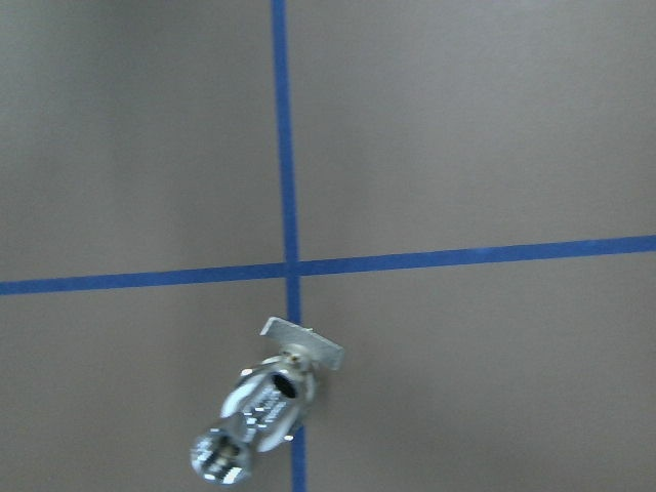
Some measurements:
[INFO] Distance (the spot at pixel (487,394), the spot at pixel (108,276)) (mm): 275
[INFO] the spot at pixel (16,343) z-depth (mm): 350
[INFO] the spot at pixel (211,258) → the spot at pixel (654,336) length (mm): 291
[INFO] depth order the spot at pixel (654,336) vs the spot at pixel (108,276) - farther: spot at pixel (108,276)
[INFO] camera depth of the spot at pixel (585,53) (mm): 302
